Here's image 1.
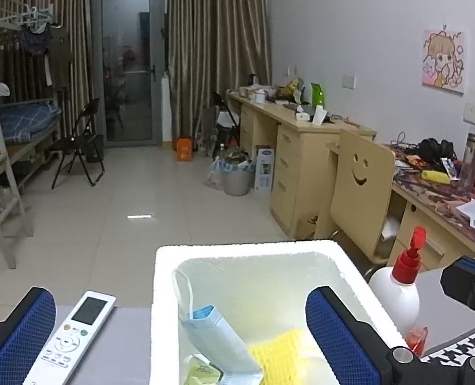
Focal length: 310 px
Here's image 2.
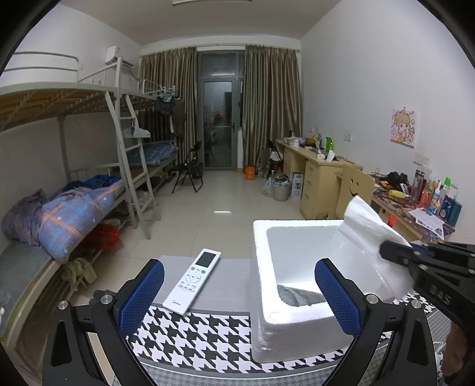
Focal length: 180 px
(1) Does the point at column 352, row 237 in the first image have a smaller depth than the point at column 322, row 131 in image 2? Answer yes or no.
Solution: Yes.
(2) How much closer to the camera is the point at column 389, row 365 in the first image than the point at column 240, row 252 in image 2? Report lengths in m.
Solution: 1.52 metres.
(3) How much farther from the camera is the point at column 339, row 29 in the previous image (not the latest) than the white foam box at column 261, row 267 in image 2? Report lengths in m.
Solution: 1.90 metres.
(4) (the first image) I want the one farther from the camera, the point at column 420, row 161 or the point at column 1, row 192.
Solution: The point at column 1, row 192.
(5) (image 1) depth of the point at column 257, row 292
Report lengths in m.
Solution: About 0.29 metres.
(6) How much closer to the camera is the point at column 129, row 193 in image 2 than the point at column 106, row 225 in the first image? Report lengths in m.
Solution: 0.35 metres.
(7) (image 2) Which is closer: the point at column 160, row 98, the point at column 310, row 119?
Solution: The point at column 160, row 98.
